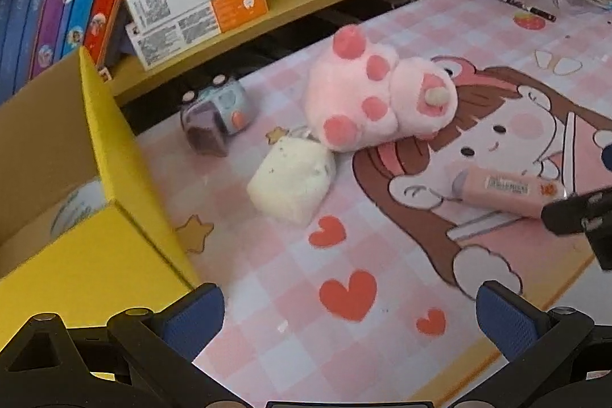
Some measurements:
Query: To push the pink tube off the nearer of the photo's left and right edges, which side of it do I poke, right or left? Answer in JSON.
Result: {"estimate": "left"}
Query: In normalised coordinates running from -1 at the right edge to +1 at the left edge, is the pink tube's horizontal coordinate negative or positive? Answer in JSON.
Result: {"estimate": "negative"}
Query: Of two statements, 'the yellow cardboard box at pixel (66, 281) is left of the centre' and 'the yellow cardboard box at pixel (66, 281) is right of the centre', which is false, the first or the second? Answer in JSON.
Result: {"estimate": "the second"}
